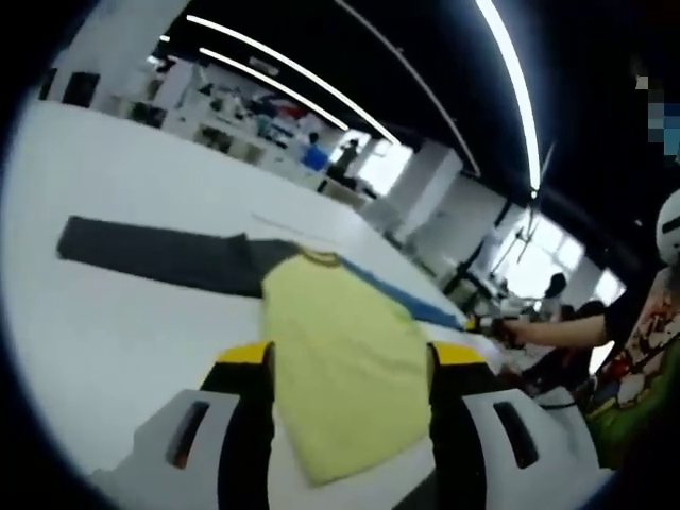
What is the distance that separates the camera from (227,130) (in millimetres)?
1867

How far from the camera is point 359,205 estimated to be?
2.999m

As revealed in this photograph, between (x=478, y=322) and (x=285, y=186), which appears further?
(x=285, y=186)

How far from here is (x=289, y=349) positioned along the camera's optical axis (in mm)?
236

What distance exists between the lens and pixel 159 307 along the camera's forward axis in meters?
0.167

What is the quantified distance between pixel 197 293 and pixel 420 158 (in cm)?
500.0

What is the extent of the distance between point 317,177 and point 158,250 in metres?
2.480

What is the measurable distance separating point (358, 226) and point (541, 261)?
4.352 metres

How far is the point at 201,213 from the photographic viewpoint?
0.367 metres

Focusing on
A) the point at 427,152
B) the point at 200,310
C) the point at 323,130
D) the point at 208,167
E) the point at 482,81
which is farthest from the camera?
the point at 323,130

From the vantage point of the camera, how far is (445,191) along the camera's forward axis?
14.749 ft

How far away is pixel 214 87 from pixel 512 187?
7443 mm

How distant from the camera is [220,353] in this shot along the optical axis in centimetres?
17.8

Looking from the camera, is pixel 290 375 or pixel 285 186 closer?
pixel 290 375

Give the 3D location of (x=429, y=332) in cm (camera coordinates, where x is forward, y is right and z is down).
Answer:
(49.2, 19.4, 19.8)

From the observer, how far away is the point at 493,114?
2321 millimetres

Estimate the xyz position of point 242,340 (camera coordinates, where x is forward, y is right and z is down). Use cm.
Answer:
(20.9, -11.4, 9.8)

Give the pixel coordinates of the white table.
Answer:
(117, 319)
